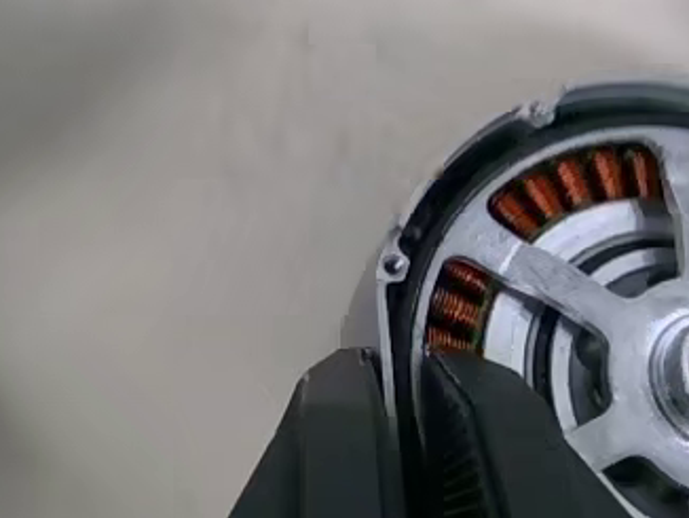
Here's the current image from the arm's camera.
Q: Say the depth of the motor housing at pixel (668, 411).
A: Approximately 0.097 m
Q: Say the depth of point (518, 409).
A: Approximately 0.078 m
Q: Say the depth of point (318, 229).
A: Approximately 0.162 m
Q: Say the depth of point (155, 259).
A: Approximately 0.164 m
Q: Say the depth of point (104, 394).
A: Approximately 0.158 m
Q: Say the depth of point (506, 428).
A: Approximately 0.075 m
